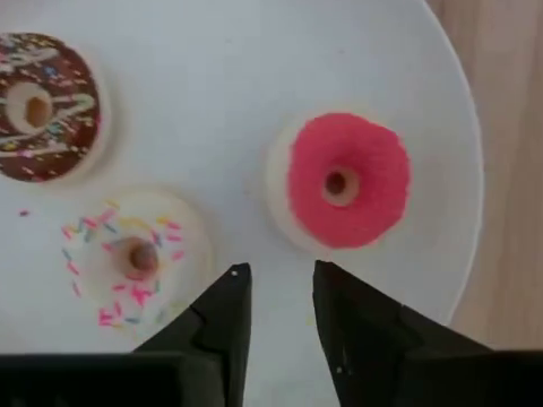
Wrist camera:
1. With x counting up from the image's left edge, would assigning the small red-frosted toy donut at pixel [346, 179]'s x to the small brown sprinkled donut at pixel [33, 106] by mistake give an x that is too small or too large?
too large
2. If I drag the small brown sprinkled donut at pixel [33, 106] straight away from the small red-frosted toy donut at pixel [346, 179], which way does it move in the image, right or left?
left
3. Sweeping a ruler's edge top-to-bottom across the picture, which object does it meet first, the small brown sprinkled donut at pixel [33, 106] or the small red-frosted toy donut at pixel [346, 179]?
the small brown sprinkled donut
